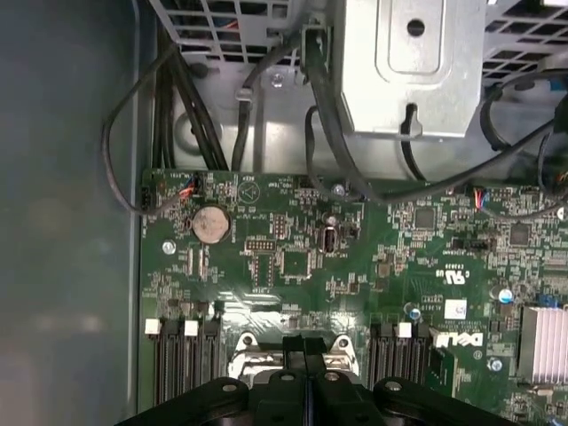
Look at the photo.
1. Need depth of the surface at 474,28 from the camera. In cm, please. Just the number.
11.8
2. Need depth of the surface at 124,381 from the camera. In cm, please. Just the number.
19.2
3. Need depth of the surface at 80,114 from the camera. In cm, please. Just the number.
13.4
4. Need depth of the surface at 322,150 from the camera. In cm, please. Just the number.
21.4
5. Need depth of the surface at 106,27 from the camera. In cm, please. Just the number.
15.2
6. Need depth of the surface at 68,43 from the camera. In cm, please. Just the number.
12.4
